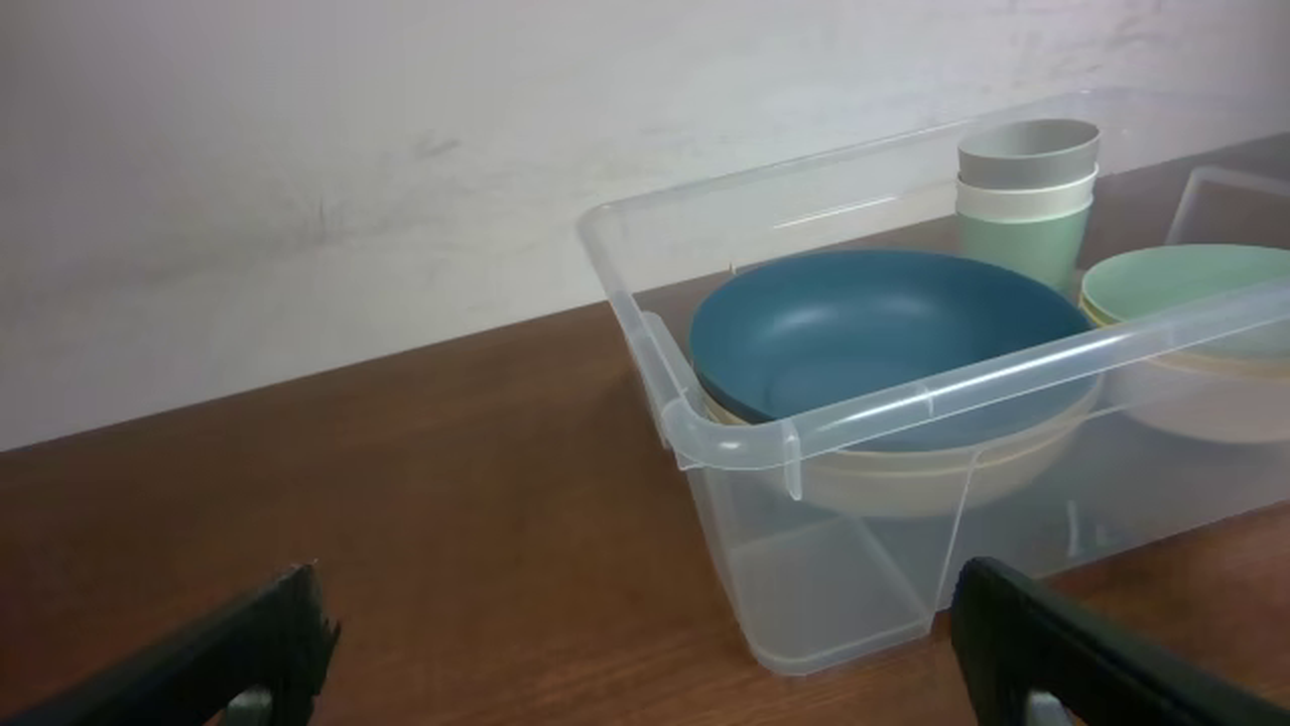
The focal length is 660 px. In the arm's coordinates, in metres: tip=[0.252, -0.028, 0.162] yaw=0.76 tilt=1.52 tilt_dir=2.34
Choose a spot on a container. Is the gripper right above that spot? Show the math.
Container: at (835, 573)
Going straight down, the gripper lands: below the picture
Error right in the picture ≈ 0.049 m
Error up in the picture ≈ 0.102 m
Picture right, in the arm's axes = (cos(yaw), sin(yaw)) = (cos(0.76), sin(0.76)) = (0.725, 0.689)
Picture up, in the arm's axes = (-sin(yaw), cos(yaw)) = (-0.689, 0.725)
Move = error right · picture right + error up · picture up = 0.049 · (0.725, 0.689) + 0.102 · (-0.689, 0.725) = (-0.035, 0.108) m
New position = tip + move = (0.252, -0.028) + (-0.035, 0.108) = (0.217, 0.080) m
Length of the move = √((-0.035)² + 0.108²) = 0.114 m
Lined up (within 0.02 m)? 0.114 ≥ 0.02, so no
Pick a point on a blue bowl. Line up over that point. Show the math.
Blue bowl: at (831, 325)
Going straight down, the gripper lands: below the picture
Error right in the picture ≈ 0.099 m
Error up in the picture ≈ 0.312 m
Picture right, in the arm's axes = (cos(yaw), sin(yaw)) = (cos(0.76), sin(0.76)) = (0.725, 0.689)
Picture up, in the arm's axes = (-sin(yaw), cos(yaw)) = (-0.689, 0.725)
Move = error right · picture right + error up · picture up = 0.099 · (0.725, 0.689) + 0.312 · (-0.689, 0.725) = (-0.143, 0.294) m
New position = tip + move = (0.252, -0.028) + (-0.143, 0.294) = (0.109, 0.266) m
Length of the move = √((-0.143)² + 0.294²) = 0.327 m
Lined up before the move (within 0.02 m)? 0.327 ≥ 0.02, so no
